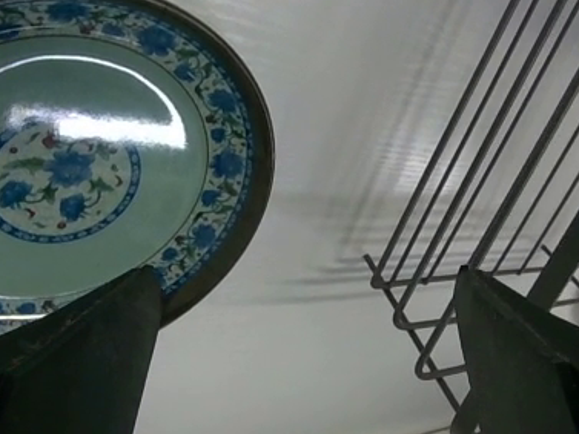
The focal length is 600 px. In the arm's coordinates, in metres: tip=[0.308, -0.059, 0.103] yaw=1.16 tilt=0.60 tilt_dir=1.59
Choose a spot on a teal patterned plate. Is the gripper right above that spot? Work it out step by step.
Teal patterned plate: pixel (34, 164)
Where the gripper would land: (166, 118)
Error right in the image ≈ -0.047 m
Error up in the image ≈ -0.005 m
Image right, in the arm's axes = (cos(yaw), sin(yaw)) = (cos(1.16), sin(1.16)) = (0.399, 0.917)
Image up, in the arm's axes = (-sin(yaw), cos(yaw)) = (-0.917, 0.399)
Move = error right × image right + error up × image up = -0.047 × (0.399, 0.917) + (-0.005) × (-0.917, 0.399) = (-0.014, -0.045) m
Target = tip + move = (0.308, -0.059) + (-0.014, -0.045) = (0.294, -0.104) m
Length of the move = √((-0.014)² + (-0.045)²) = 0.047 m
Lined up (within 0.02 m)? 0.047 ≥ 0.02, so no
